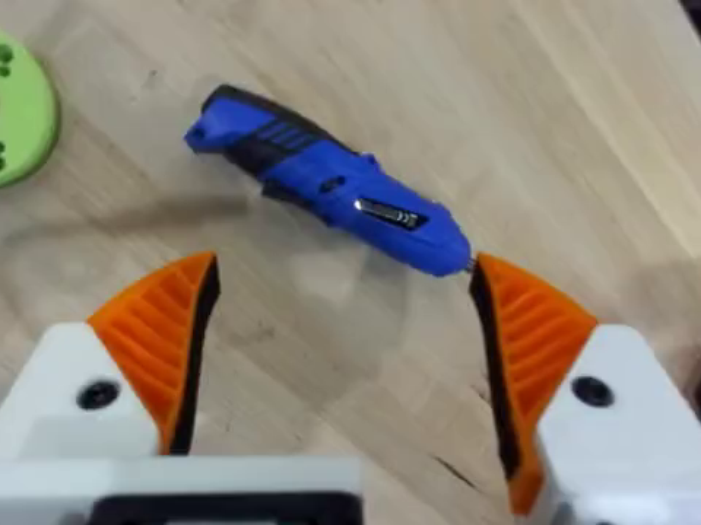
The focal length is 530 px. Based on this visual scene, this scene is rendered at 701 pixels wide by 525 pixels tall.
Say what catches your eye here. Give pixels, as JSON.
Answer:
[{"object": "screwdriver", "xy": [327, 197]}]

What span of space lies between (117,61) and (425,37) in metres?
0.14

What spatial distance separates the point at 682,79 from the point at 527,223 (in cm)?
12.3

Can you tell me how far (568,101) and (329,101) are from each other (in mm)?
135

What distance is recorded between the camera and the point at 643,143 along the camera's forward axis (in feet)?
1.05

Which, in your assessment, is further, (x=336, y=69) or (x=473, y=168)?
(x=473, y=168)

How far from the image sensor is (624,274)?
0.34m

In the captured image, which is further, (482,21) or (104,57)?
(482,21)

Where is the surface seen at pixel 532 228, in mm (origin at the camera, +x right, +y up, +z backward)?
(107, 20, -318)

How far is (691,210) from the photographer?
0.34 metres

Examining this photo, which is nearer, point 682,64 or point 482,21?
point 482,21

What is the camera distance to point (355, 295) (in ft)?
0.94

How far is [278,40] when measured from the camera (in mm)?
246

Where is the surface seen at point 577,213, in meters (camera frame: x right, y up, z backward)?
(0.135, 0.029, -0.322)

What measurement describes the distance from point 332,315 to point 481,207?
105 millimetres

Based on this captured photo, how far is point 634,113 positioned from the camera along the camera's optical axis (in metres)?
0.31

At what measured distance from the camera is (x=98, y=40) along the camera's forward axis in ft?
0.73

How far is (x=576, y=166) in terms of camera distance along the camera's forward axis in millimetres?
313
